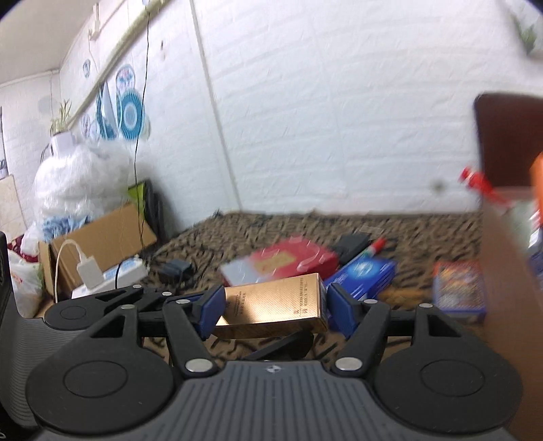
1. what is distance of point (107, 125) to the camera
roughly 91.0 cm
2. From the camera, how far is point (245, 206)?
roughly 71.9 cm
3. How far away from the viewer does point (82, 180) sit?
roughly 61.1 cm
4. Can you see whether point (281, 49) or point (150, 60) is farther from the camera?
point (150, 60)
